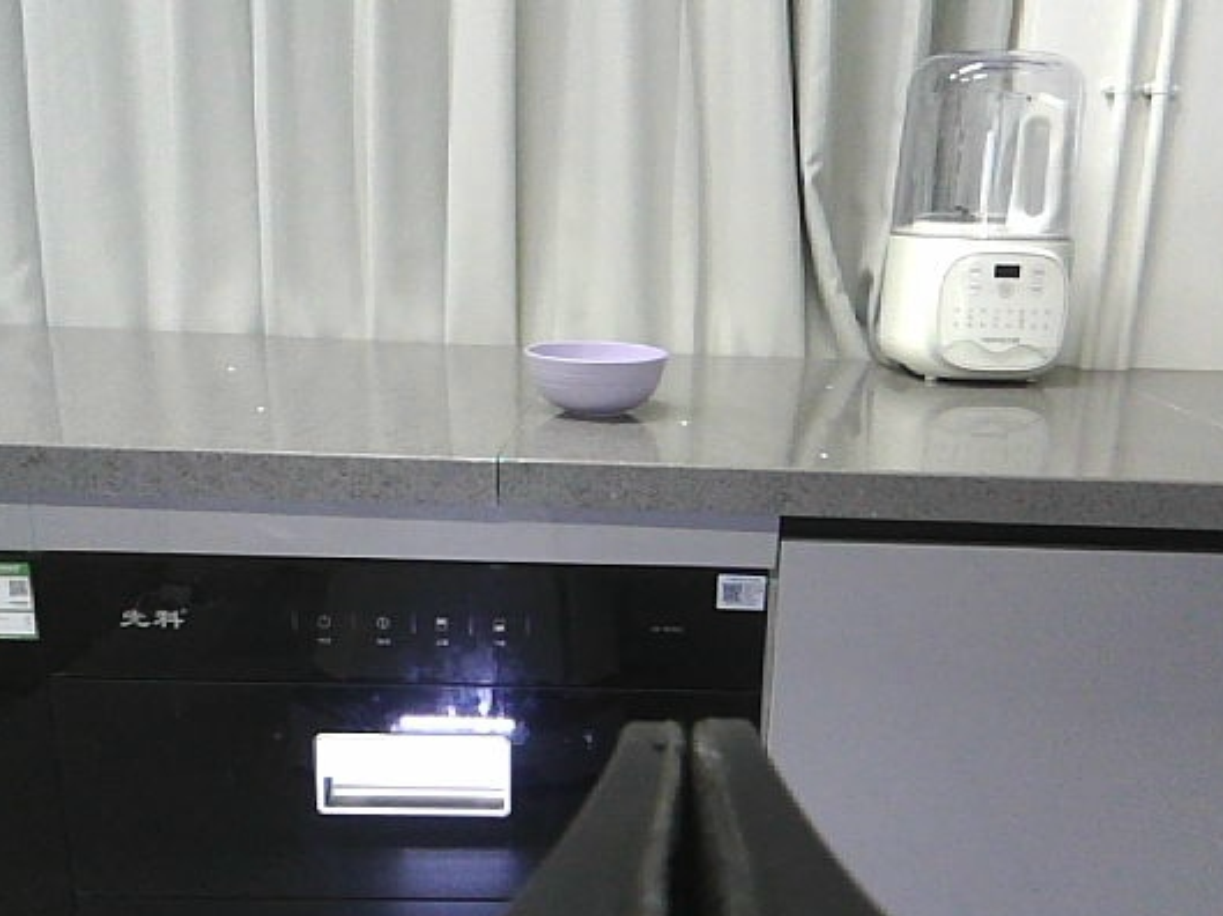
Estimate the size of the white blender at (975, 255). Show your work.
True size ≈ 36.5 cm
Opposite edges: (966, 378), (990, 53)
Size in pixels = √((990 - 966)² + (378 - 53)²) = 326 px
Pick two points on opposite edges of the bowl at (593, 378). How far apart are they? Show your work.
True size ≈ 11.3 cm
Opposite edges: (535, 378), (660, 378)
Size in pixels = 660 - 535 = 125 px
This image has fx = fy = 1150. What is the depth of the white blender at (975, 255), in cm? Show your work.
Depth = focal length × true size / size in pixels = 1150 × 36.5 / 326 = 128.8 cm
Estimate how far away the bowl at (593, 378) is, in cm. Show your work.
Depth = focal length × true size / size in pixels = 1150 × 11.3 / 125 = 104.0 cm
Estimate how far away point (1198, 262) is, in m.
1.51
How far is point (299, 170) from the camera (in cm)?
144.8
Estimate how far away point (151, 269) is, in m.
1.49
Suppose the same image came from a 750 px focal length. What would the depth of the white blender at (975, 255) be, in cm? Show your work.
Depth = focal length × true size / size in pixels = 750 × 36.5 / 326 = 84.0 cm
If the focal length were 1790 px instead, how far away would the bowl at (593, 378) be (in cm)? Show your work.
Depth = focal length × true size / size in pixels = 1790 × 11.3 / 125 = 161.8 cm
